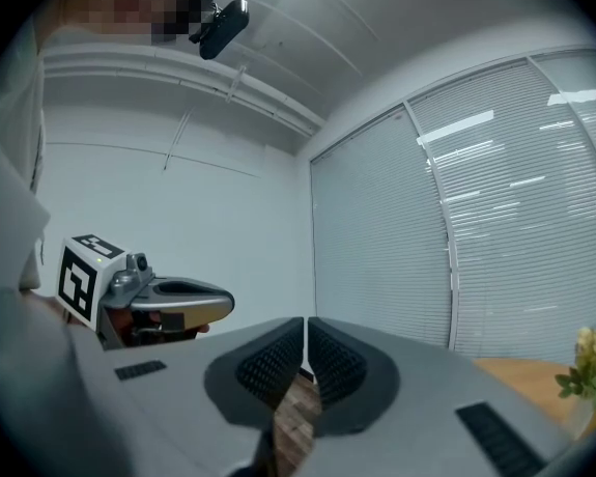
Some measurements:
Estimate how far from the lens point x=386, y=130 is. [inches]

Approx. 37.6in.

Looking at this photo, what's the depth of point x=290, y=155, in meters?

Approx. 1.820m.

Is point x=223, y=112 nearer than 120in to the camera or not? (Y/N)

Y.

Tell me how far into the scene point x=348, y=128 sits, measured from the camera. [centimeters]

Approx. 121.5cm.

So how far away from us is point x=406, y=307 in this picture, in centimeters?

Approx. 78.6cm.

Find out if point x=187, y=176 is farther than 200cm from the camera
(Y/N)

N.

